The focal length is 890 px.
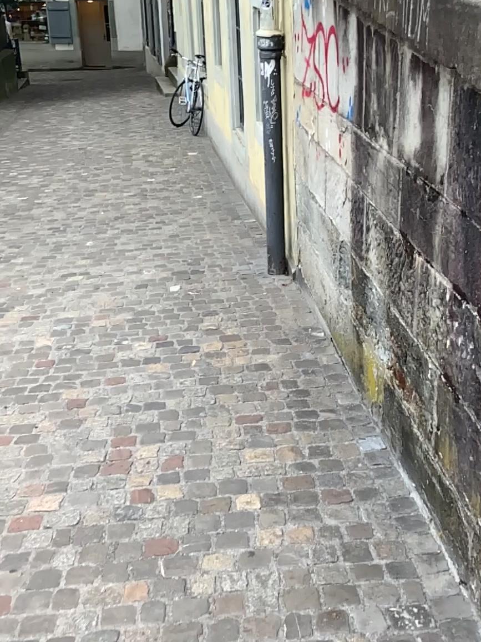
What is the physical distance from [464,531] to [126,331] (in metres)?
2.47

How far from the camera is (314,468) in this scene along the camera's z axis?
3.05 meters

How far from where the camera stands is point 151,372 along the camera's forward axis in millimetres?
3940

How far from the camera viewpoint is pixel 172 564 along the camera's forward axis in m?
2.59

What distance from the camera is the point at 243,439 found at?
3.29 meters

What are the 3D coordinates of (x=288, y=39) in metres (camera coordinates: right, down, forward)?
(0.24, -1.41, 4.43)

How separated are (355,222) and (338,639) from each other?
5.49 ft

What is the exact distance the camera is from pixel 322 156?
4059 millimetres

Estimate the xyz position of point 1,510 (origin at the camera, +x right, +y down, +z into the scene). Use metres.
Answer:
(-0.78, 0.62, 2.95)

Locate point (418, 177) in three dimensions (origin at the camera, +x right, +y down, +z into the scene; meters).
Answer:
(0.51, -0.41, 2.50)

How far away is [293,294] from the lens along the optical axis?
191 inches

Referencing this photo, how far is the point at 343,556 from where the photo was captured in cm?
256

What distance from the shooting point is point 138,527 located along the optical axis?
279 cm

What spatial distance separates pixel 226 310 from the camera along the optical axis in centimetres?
465

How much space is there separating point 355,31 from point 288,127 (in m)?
1.45
